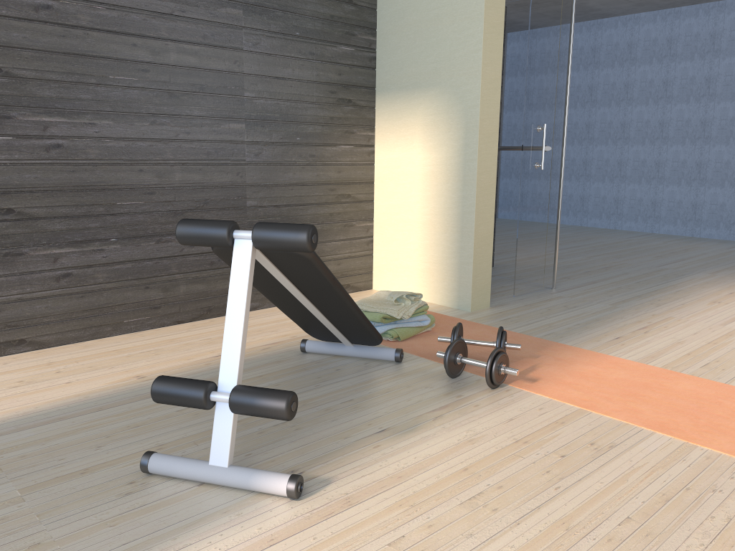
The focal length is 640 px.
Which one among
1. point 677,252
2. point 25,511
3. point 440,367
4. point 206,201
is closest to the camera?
point 25,511

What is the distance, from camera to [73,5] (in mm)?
2958

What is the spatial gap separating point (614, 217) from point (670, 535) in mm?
7605

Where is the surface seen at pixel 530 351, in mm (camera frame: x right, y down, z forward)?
(809, 375, 3155)

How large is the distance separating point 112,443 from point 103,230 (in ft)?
4.70

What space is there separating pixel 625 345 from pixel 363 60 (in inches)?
95.3

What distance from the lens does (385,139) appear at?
14.1 ft

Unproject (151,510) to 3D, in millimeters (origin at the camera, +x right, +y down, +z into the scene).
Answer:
(-582, 632, 1711)

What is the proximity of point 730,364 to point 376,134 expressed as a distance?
255 cm

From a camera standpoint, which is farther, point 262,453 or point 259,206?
point 259,206

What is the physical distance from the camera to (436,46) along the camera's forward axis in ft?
12.8

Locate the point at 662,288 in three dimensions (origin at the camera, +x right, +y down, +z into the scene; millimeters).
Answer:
(2202, 94, 4756)

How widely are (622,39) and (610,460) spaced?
7.67 meters

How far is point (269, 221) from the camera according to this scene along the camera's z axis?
12.7 ft

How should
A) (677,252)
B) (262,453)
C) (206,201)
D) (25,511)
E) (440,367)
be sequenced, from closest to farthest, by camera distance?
1. (25,511)
2. (262,453)
3. (440,367)
4. (206,201)
5. (677,252)

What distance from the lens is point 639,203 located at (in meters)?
8.37

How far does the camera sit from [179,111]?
3.39m

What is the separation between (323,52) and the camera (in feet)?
13.0

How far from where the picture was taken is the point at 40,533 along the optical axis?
1602 millimetres

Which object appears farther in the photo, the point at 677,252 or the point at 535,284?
the point at 677,252

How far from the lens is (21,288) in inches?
117

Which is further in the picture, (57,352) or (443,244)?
(443,244)

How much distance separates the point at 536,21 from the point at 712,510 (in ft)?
10.5
